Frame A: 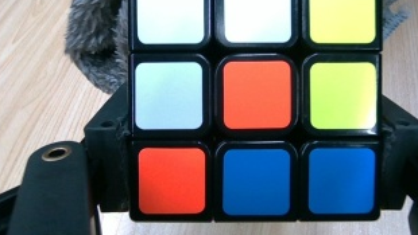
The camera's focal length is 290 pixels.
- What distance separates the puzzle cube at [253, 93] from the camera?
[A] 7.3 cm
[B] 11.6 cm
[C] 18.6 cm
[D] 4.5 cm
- [A]
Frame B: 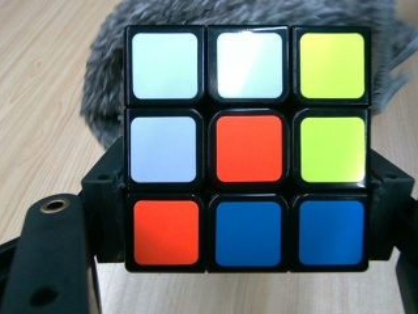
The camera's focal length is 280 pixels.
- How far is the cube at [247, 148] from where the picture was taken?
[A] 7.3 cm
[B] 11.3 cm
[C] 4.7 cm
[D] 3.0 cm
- [A]
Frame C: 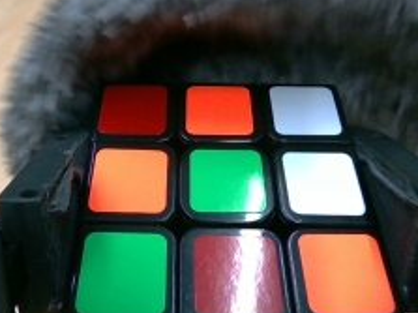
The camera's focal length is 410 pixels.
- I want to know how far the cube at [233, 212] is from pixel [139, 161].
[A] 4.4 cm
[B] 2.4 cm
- [B]
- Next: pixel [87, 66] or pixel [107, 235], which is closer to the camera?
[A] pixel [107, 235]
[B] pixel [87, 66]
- [A]
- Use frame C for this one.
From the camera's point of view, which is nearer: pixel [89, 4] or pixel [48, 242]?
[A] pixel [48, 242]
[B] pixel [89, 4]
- [A]
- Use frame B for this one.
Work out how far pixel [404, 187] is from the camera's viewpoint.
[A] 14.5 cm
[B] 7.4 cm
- [B]
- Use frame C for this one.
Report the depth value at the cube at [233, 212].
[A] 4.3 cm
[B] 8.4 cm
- [B]
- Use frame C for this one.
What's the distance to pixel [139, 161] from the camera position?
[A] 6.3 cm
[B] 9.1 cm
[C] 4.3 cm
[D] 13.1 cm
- [B]
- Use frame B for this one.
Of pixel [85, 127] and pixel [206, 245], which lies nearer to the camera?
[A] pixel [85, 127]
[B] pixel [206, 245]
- [B]
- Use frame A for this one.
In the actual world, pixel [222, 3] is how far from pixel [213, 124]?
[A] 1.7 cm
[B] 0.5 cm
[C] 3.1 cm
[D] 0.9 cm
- [C]
